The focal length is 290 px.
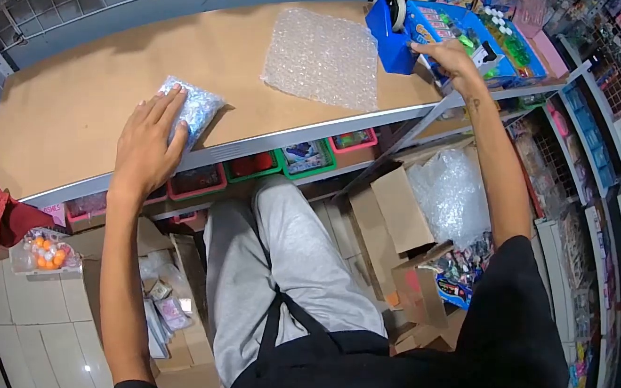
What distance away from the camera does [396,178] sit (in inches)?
27.06

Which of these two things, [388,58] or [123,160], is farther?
[388,58]

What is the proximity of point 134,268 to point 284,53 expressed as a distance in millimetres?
413

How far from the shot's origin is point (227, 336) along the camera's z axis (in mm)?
469

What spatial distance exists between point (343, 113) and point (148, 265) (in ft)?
2.94

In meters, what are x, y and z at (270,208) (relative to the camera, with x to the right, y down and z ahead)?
(-0.083, 0.030, 0.596)

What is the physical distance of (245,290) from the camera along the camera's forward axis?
52.4 cm

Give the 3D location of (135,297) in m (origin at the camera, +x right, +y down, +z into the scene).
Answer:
(-0.214, 0.135, 0.298)

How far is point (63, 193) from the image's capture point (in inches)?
12.97

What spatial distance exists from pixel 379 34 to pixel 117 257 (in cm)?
58.4

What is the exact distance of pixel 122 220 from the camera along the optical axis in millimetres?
283

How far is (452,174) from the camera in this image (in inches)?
24.54

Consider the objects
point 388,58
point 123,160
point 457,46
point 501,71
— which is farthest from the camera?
point 501,71

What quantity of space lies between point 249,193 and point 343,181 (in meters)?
0.44

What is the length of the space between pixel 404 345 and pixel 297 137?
0.94 meters

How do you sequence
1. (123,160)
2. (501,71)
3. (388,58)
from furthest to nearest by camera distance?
(501,71), (388,58), (123,160)

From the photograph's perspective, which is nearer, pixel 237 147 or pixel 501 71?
pixel 237 147

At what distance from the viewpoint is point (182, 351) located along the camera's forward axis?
2.936ft

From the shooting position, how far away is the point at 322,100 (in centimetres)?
45.1

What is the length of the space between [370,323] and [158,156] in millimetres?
476

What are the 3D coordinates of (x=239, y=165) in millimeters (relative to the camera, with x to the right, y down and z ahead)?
(-165, -65, 661)

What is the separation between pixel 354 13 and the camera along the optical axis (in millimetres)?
528

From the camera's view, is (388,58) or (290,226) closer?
(388,58)
